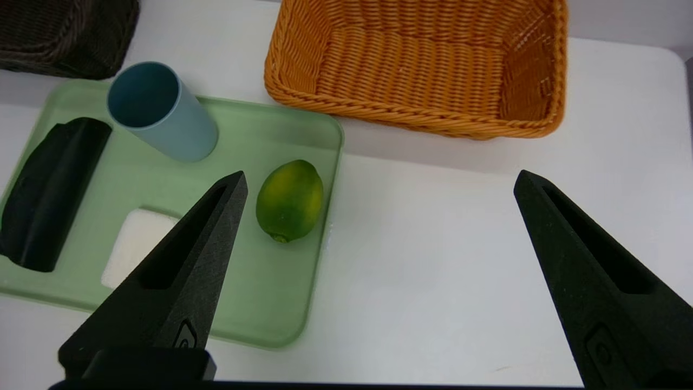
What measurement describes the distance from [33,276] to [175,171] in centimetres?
18.9

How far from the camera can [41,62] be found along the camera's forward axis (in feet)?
1.170

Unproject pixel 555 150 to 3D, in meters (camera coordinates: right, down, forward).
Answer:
(0.245, -0.055, 0.415)

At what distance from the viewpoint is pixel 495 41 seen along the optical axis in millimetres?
433

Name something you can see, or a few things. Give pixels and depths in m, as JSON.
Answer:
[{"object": "lime", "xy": [289, 199], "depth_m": 0.341}]

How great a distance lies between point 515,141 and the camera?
0.420 m

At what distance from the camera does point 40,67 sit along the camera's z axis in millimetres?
422

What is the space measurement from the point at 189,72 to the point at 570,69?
0.495 m

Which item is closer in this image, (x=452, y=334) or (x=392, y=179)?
(x=452, y=334)

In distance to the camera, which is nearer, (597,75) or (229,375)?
(229,375)

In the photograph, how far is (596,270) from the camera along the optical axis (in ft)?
0.250

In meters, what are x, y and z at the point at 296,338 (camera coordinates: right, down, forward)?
(-0.055, 0.146, 0.362)

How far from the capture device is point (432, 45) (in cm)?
44.8

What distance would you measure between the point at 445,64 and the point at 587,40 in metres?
0.200

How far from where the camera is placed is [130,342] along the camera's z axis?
0.061 m

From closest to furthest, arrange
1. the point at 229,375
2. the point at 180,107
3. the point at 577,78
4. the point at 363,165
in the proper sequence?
the point at 180,107
the point at 229,375
the point at 363,165
the point at 577,78

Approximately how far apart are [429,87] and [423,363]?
31.3 centimetres

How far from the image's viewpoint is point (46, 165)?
386mm
